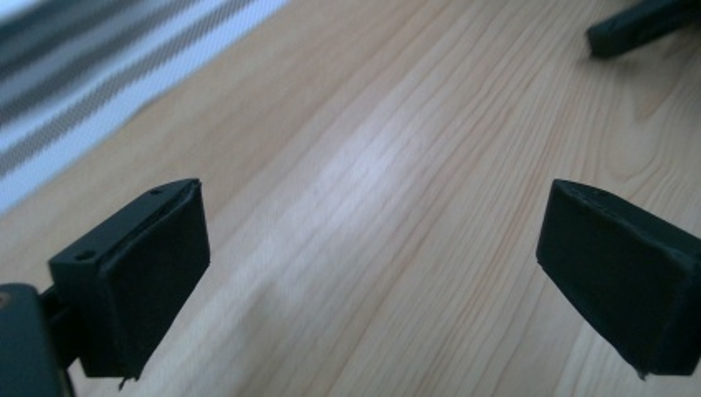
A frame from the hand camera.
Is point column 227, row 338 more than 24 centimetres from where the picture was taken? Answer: No
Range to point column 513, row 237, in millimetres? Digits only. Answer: 153
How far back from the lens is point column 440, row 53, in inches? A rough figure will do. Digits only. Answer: 8
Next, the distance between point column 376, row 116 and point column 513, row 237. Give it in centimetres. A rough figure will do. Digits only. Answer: 8
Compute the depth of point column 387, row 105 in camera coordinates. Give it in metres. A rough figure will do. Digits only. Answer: 0.18
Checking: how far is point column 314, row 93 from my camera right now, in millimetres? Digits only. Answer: 178
